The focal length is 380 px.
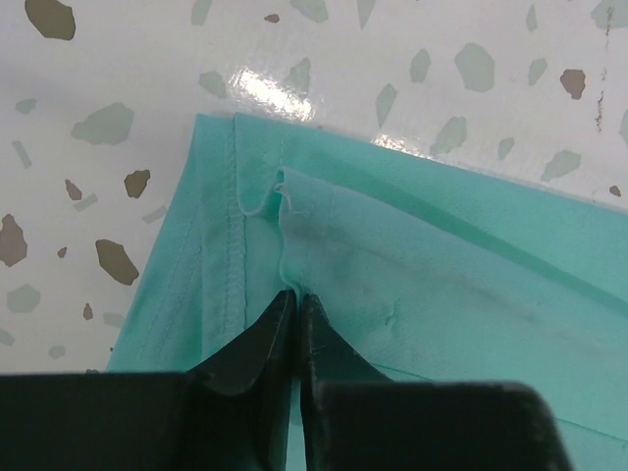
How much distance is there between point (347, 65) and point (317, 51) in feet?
0.039

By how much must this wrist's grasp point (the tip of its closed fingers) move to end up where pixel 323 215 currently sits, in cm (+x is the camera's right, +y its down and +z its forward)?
(0.9, -3.3, -0.5)

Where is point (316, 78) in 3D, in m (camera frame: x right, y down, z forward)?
(-0.001, -0.058, 0.139)

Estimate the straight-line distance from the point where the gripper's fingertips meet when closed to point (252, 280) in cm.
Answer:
2.0

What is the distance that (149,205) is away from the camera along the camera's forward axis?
0.148 metres

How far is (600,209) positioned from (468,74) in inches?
2.85

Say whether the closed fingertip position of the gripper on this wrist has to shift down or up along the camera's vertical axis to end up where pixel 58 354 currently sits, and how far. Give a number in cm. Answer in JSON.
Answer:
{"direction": "down", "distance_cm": 2.5}

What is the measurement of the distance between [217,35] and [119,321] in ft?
0.389

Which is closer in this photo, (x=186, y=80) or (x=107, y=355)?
(x=186, y=80)

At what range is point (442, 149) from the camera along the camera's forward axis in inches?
5.60

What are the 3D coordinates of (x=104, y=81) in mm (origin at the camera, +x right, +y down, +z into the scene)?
(-80, -58, 140)

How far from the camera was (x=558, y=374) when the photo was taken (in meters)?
0.154

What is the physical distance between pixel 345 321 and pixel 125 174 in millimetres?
103

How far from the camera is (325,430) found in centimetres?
3.1

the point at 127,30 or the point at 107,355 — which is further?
the point at 107,355

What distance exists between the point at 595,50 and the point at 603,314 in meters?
0.099

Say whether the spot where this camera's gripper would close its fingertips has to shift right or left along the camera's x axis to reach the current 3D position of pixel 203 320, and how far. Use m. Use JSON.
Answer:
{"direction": "left", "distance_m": 0.039}

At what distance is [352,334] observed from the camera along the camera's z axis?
0.499 feet

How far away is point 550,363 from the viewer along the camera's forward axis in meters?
0.153

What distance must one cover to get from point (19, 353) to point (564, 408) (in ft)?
0.755

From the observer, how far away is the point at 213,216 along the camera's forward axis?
0.147m

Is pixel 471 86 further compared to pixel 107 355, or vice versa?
pixel 107 355

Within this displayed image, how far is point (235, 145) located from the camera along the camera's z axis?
0.468 feet

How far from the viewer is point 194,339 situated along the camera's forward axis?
0.155 metres

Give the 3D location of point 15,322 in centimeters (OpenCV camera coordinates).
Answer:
(-12.7, 3.5, 15.8)
